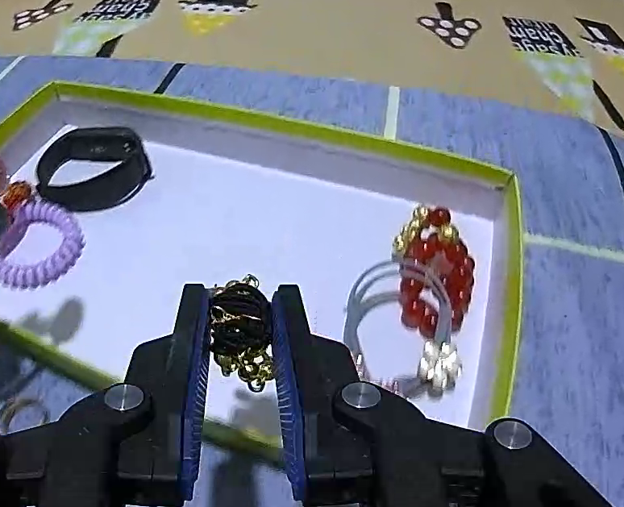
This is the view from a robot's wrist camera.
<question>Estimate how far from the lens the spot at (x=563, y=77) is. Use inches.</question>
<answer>18.6</answer>
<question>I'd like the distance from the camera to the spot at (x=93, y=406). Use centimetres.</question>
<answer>7.6</answer>
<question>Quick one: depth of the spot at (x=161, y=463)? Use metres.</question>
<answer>0.071</answer>
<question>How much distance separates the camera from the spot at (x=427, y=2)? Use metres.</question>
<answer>0.585</answer>
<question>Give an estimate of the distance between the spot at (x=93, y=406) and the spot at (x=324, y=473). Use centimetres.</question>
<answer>3.9</answer>
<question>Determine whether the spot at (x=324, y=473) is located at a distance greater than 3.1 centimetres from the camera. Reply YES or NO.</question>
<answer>YES</answer>
